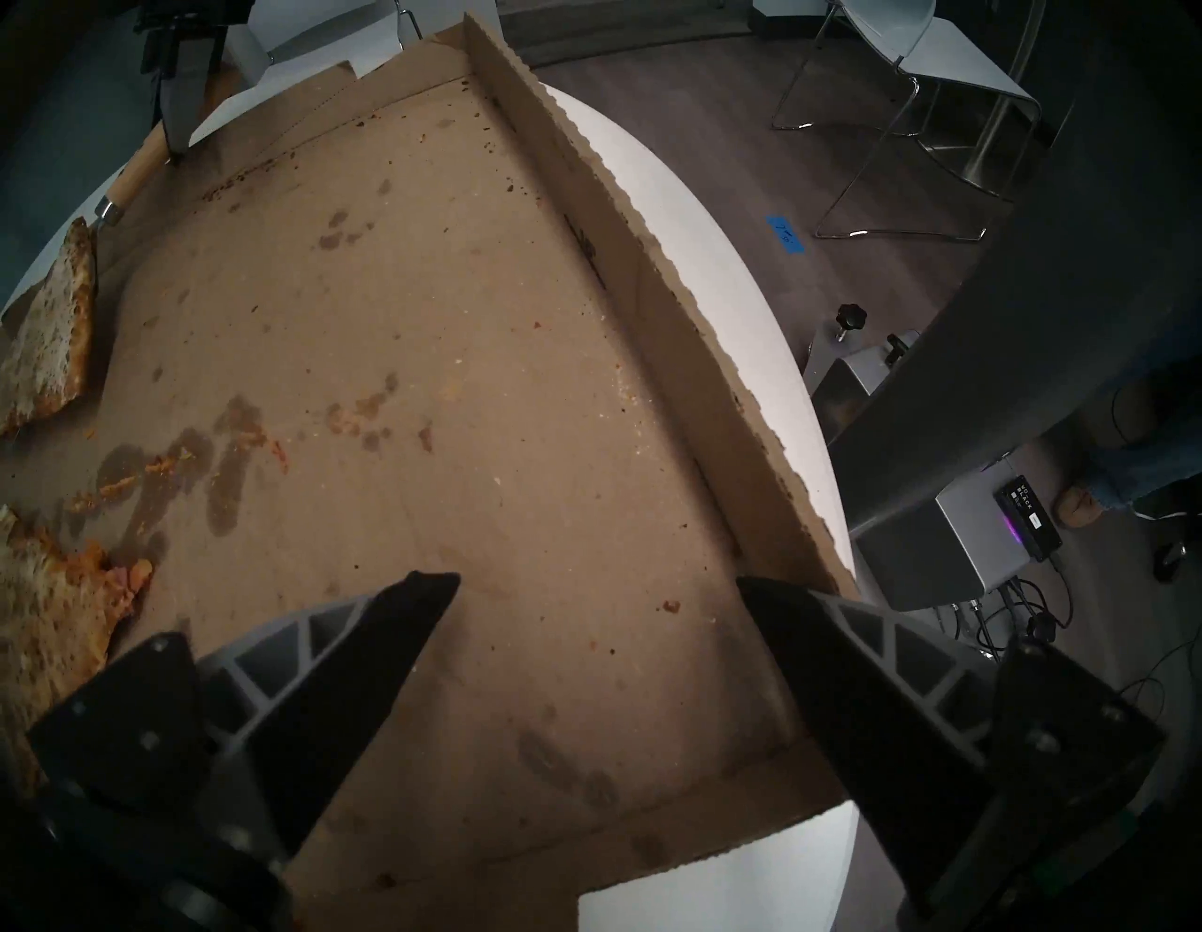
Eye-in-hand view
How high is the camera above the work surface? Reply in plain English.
The camera is at 151mm.

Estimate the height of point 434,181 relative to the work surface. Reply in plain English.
Its height is 0mm.

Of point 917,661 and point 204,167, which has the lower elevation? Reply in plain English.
Point 204,167 is lower.

